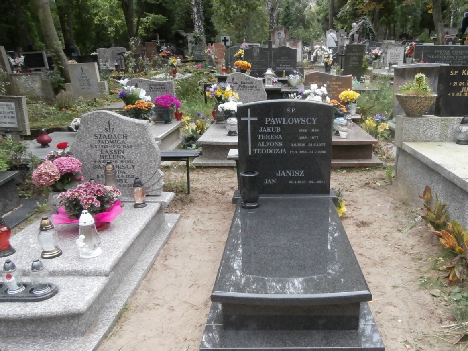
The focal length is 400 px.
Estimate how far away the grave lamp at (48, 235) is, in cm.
248.4
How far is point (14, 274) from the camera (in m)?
2.253
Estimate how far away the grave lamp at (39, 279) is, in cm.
216.3
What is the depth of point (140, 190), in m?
3.536
